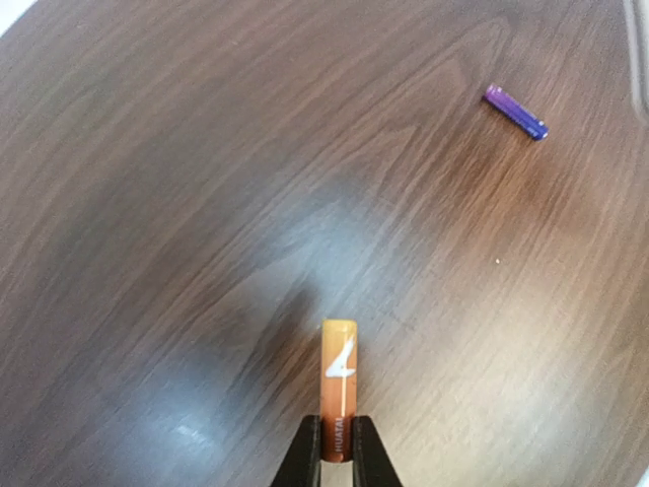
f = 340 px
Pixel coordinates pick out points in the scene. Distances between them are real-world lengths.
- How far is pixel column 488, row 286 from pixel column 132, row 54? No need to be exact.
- 10 in
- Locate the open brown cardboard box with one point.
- not in frame
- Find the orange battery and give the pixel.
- column 339, row 370
